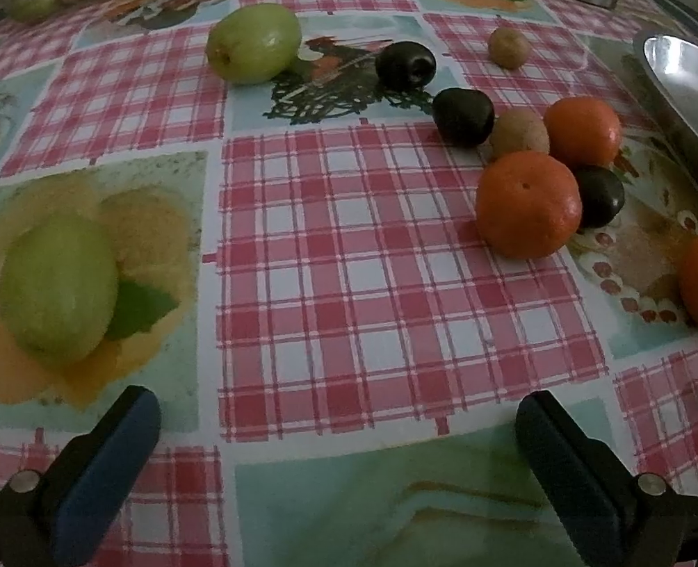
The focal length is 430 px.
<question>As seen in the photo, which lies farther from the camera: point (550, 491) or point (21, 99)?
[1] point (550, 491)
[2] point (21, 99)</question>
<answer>2</answer>
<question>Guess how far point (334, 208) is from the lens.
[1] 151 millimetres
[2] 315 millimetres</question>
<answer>1</answer>
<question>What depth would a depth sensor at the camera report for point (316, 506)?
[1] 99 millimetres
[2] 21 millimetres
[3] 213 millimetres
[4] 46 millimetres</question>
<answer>1</answer>
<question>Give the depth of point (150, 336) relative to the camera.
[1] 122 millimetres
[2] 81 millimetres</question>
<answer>1</answer>
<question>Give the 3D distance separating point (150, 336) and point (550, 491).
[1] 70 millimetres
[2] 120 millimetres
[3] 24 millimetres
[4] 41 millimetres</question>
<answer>2</answer>
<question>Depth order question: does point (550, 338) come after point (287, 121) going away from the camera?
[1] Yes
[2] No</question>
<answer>2</answer>
